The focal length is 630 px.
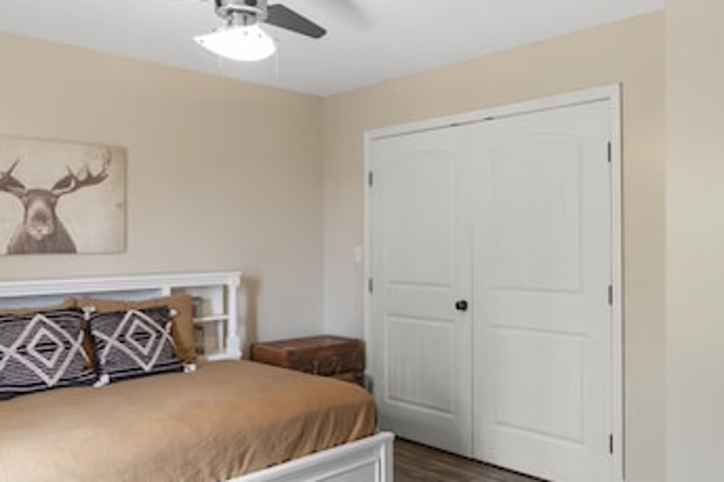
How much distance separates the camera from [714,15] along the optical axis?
2383 millimetres

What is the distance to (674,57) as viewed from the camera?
250 cm

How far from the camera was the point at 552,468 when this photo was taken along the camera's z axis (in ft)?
10.9

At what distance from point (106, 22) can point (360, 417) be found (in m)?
2.31

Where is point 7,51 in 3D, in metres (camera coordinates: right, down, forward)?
(-1.80, -0.97, 3.53)

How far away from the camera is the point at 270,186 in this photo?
453 centimetres

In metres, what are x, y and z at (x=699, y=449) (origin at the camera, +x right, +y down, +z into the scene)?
(1.38, 0.85, 2.36)

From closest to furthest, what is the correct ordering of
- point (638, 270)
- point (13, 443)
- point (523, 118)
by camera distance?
point (13, 443), point (638, 270), point (523, 118)

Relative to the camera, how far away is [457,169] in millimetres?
3868

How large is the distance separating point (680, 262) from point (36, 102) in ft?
11.0

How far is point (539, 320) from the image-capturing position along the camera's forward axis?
134 inches

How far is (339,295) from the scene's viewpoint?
4.73m

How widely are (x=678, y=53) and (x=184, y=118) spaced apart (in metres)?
2.91

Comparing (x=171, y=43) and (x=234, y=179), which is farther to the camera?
(x=234, y=179)

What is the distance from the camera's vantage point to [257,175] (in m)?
4.47

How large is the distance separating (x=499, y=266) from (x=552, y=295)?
0.39 metres

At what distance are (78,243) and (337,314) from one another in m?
1.82

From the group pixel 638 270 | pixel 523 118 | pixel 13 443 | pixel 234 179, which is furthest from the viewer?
pixel 234 179

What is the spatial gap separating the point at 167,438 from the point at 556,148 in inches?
93.3

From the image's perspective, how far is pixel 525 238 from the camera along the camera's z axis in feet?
11.4

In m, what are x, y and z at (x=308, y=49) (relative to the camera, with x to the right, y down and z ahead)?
(-0.28, -1.08, 3.67)

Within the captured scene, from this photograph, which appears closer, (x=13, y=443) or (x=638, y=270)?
(x=13, y=443)
